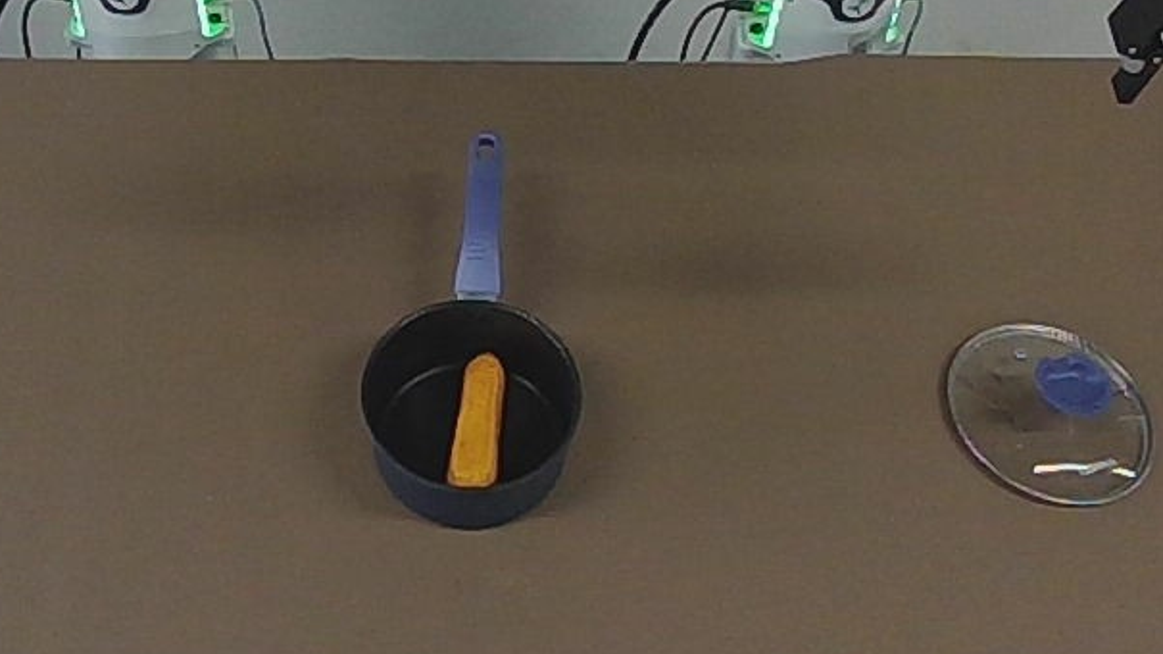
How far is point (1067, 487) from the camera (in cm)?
95.6
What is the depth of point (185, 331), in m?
1.042
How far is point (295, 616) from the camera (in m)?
0.890
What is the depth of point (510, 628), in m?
0.885
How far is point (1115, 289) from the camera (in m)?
1.076
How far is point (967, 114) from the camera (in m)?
1.198
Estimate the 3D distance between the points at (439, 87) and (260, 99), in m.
0.184
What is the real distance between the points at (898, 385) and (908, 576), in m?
0.173
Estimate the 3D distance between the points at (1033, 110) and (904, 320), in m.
0.321
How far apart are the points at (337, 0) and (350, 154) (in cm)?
90.6
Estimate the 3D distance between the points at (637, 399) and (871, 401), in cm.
20.0
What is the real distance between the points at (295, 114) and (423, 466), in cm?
42.2
